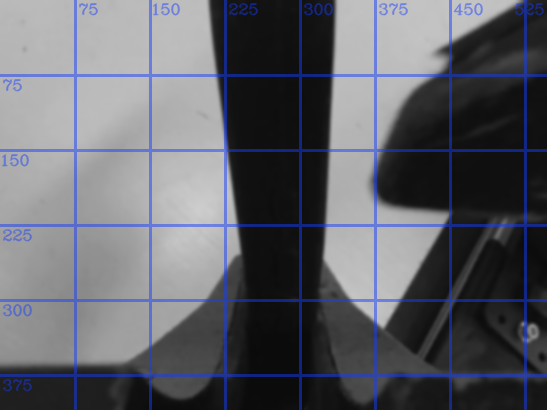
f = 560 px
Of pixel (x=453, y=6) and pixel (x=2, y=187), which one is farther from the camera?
pixel (x=453, y=6)
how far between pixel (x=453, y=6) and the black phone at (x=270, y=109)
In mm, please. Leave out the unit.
444
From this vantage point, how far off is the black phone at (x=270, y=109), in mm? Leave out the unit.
59
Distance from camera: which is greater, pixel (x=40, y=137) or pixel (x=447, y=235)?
pixel (x=447, y=235)
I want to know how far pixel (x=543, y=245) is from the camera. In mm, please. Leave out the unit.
388
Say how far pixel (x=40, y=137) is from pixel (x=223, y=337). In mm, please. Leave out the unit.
240
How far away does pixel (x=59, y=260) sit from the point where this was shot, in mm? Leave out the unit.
280
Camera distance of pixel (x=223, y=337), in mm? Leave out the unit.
90
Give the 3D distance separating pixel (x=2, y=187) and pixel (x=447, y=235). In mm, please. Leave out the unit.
276
